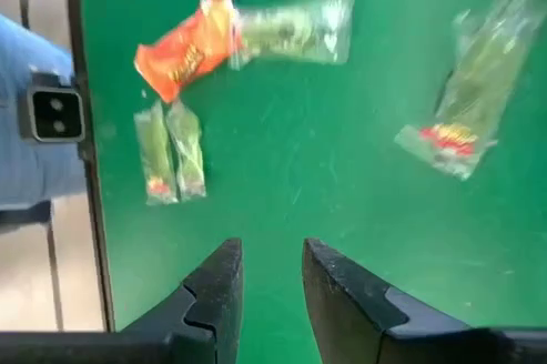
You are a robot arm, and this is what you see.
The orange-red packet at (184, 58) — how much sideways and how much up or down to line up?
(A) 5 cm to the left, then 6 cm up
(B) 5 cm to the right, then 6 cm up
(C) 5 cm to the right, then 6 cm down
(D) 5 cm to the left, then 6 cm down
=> A
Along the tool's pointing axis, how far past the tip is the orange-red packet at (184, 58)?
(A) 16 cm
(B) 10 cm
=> A
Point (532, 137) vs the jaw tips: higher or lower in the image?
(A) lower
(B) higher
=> B
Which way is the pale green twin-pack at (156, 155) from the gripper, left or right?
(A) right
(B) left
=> B
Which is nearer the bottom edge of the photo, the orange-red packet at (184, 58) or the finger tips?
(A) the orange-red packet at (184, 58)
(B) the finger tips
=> B
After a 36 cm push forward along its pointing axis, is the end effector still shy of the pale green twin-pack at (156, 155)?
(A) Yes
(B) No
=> B
